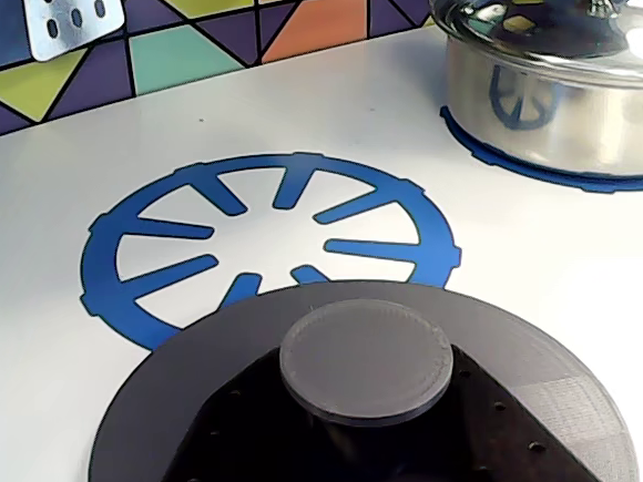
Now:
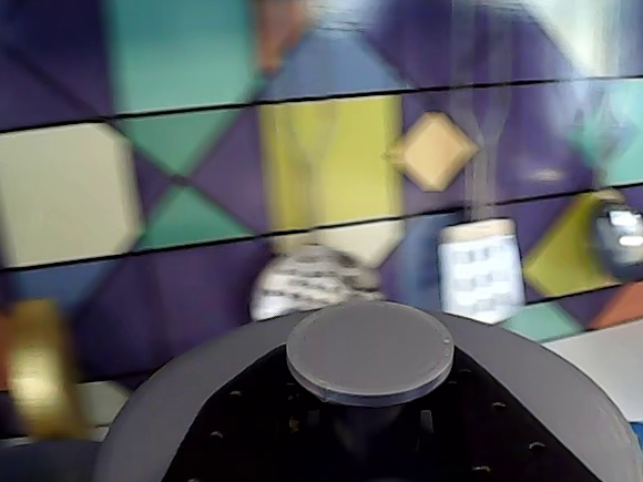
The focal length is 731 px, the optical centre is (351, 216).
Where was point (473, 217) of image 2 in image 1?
out of view
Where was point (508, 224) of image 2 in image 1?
out of view
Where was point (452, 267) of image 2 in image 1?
out of view
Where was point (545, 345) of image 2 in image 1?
[190, 84]
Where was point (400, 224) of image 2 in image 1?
out of view
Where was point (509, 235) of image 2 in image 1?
out of view
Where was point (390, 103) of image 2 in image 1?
out of view
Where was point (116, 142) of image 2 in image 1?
out of view
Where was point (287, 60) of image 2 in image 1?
out of view
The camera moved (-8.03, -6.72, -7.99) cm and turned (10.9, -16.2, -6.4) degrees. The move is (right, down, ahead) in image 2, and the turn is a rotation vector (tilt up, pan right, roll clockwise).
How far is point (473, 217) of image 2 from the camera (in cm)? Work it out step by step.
Same point in image 1: out of view, so can't triangulate
Depth ≈ 34.7 cm
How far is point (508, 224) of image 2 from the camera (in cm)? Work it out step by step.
Same point in image 1: out of view, so can't triangulate
Depth ≈ 34.9 cm
